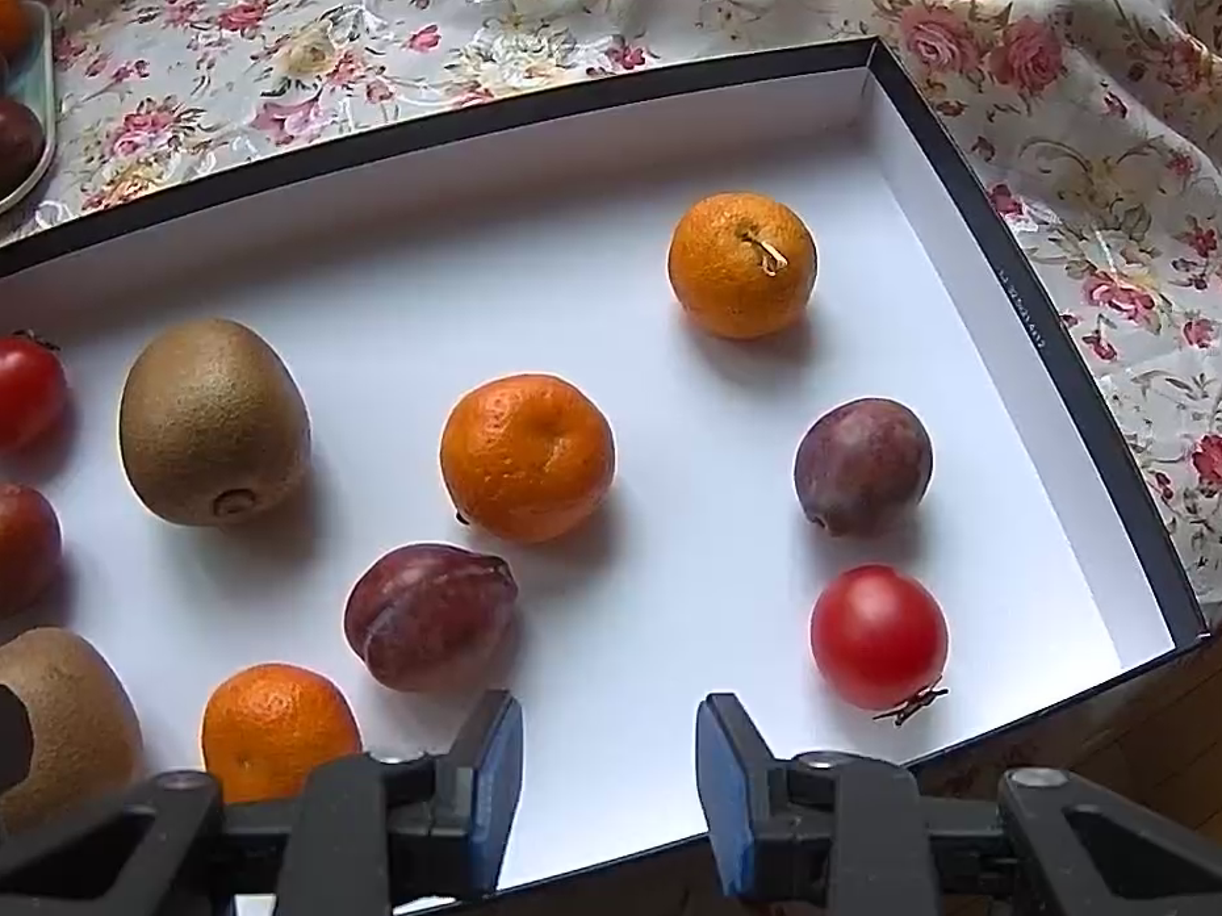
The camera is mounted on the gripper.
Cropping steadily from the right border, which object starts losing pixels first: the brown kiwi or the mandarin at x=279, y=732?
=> the mandarin
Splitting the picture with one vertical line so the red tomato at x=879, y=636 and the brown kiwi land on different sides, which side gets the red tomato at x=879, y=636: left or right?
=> right
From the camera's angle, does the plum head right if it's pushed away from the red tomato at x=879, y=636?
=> no
